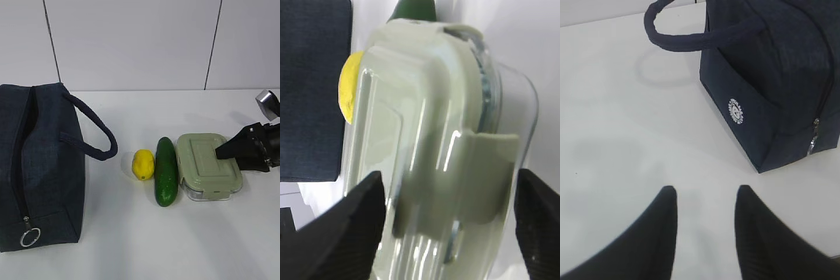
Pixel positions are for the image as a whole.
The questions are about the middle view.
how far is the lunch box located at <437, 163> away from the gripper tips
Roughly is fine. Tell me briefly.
Something like 2 cm.

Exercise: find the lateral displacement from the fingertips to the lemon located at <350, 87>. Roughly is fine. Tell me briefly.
For the lemon located at <350, 87>: 8 cm to the left.

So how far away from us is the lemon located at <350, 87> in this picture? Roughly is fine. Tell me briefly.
Somewhere near 23 cm.

